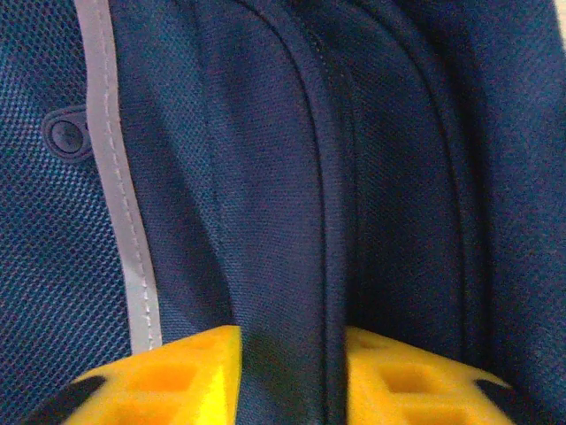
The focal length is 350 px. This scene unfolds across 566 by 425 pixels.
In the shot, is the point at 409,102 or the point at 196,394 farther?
the point at 409,102

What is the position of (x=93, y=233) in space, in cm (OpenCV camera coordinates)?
(-5.7, 0.6, 10.4)

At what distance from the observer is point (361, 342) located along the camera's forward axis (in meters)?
0.08

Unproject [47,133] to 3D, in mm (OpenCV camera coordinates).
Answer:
(-70, -23, 102)

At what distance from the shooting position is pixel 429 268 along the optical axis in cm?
8.6

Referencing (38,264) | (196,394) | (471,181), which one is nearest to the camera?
(196,394)

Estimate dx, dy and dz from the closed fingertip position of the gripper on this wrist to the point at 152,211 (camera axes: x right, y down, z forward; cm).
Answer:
(-3.8, -3.0, 0.3)

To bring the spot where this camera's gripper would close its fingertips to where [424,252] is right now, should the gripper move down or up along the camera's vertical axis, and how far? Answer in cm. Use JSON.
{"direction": "up", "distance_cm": 2.0}

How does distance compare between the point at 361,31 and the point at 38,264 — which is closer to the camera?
the point at 361,31

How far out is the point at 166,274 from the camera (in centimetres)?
9.9

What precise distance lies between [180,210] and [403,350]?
66 millimetres

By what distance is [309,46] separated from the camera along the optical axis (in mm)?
77

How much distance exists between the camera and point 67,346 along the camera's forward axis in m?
0.11

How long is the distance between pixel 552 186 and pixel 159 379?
0.269 ft

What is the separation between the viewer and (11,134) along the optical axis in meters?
0.10

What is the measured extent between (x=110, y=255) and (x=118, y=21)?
67mm

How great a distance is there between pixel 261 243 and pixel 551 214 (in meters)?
0.06

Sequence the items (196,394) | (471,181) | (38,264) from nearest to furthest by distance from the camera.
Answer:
(196,394), (471,181), (38,264)

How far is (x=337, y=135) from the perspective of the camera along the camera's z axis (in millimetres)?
77

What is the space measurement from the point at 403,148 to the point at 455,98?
1.6 cm

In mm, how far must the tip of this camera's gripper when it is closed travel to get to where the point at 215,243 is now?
29

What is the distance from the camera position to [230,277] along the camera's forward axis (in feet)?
0.32

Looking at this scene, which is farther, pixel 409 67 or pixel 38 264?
pixel 38 264

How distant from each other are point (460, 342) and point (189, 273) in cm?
7.2

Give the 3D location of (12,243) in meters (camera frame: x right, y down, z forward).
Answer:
(-0.083, 0.010, 0.106)

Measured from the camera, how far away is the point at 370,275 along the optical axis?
0.09 m

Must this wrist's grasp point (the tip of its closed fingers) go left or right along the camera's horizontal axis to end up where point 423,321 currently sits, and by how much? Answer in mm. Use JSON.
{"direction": "right", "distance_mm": 34}
